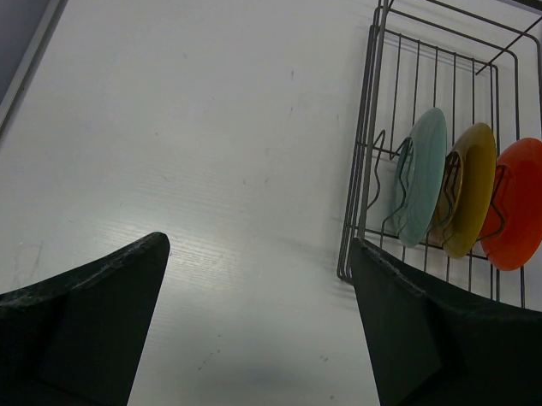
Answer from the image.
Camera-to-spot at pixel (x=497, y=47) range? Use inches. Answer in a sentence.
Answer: The distance from the camera to the spot at pixel (x=497, y=47) comes out to 20.1 in.
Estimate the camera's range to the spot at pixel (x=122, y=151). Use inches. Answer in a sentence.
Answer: The estimated depth of the spot at pixel (x=122, y=151) from the camera is 15.1 in.
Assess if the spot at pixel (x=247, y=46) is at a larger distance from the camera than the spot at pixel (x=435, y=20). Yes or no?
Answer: no
